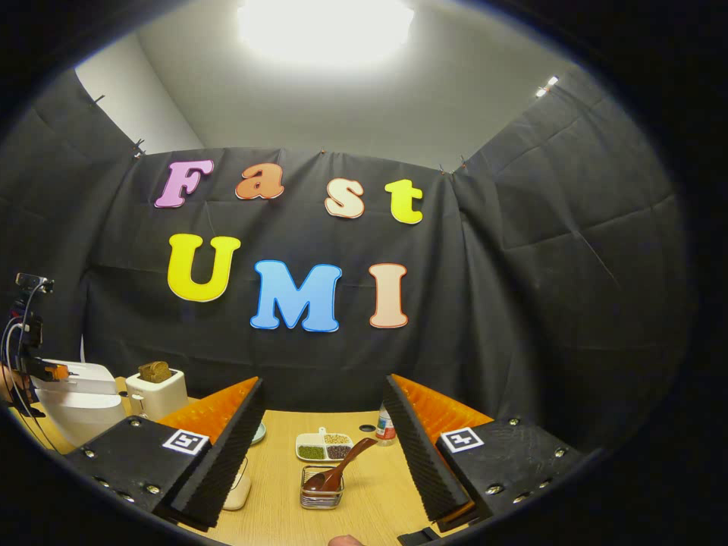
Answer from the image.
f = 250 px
camera depth of the point at 506,234: 0.906 m
the point at 184,257 depth: 0.797 m
greater camera distance (the point at 331,292, the point at 280,134): The point at 280,134
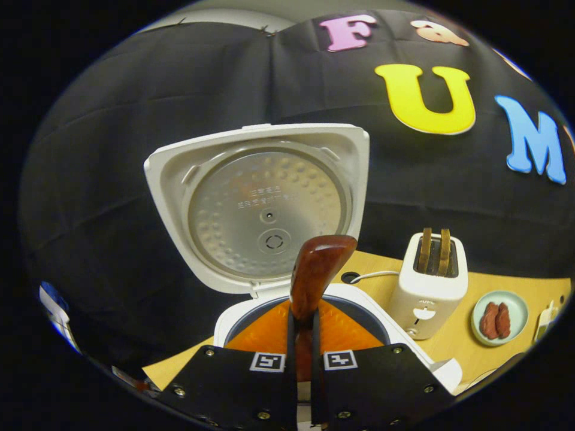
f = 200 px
camera depth of the white toaster at 433,281: 0.213 m
the spoon handle at 315,269 depth: 0.089 m
greater camera distance (the point at 400,228, the point at 190,255): The point at 400,228
